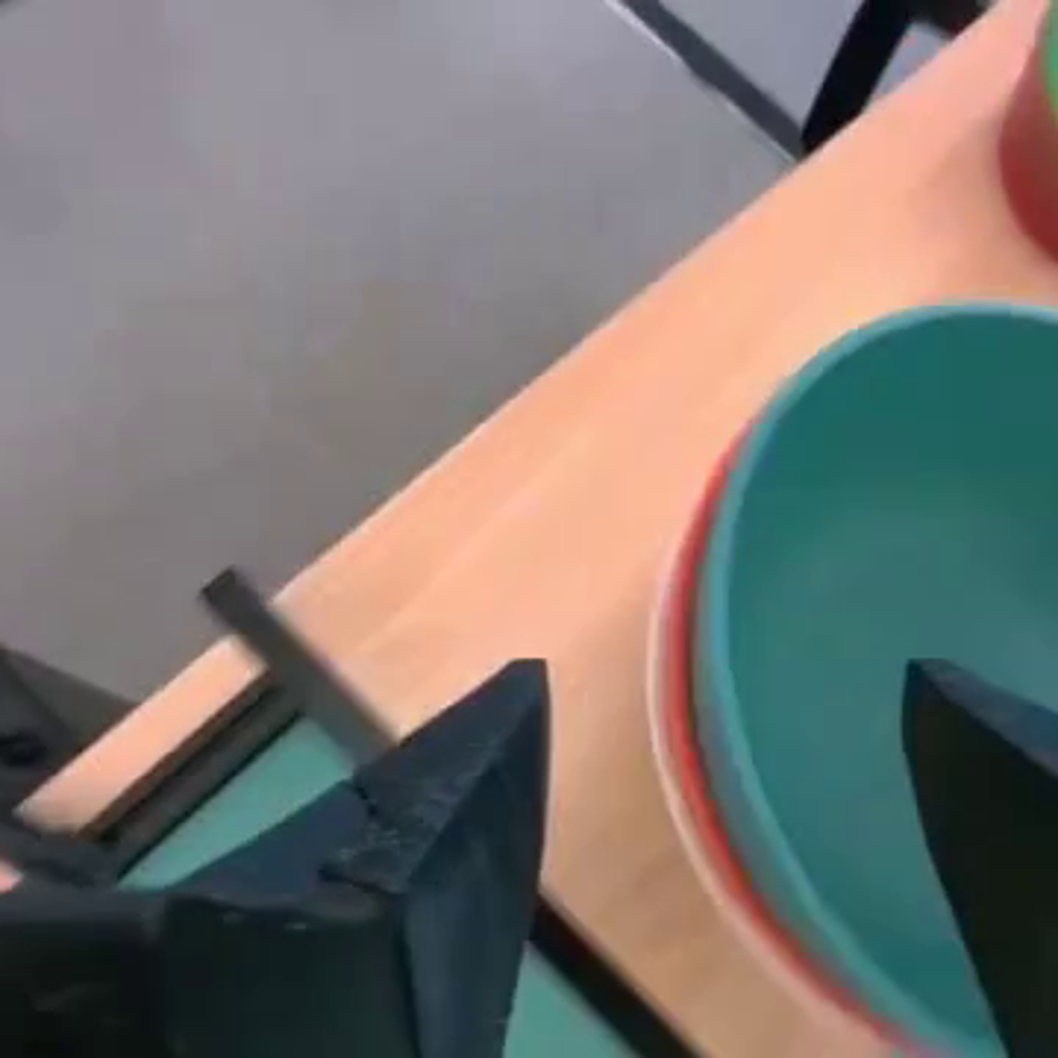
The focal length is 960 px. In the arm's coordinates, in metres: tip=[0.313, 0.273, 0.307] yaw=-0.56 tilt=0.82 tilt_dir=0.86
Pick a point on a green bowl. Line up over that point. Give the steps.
Green bowl: pixel (1009, 509)
Where the gripper would land: (591, 868)
Offset right in the picture ≈ 0.094 m
Offset up in the picture ≈ 0.079 m
Picture right, in the arm's axes = (cos(yaw), sin(yaw)) = (cos(-0.56), sin(-0.56)) = (0.847, -0.531)
Picture up, in the arm's axes = (-sin(yaw), cos(yaw)) = (0.531, 0.847)
Move = offset right * picture right + offset up * picture up = 0.094 * (0.847, -0.531) + 0.079 * (0.531, 0.847) = (0.122, 0.017) m
Goal = tip + move = (0.313, 0.273) + (0.122, 0.017) = (0.435, 0.290) m
Distance to move = sqrt(0.122^2 + 0.017^2) = 0.123 m
Lined up before the move (within 0.02 m)? 0.123 >= 0.02, so no
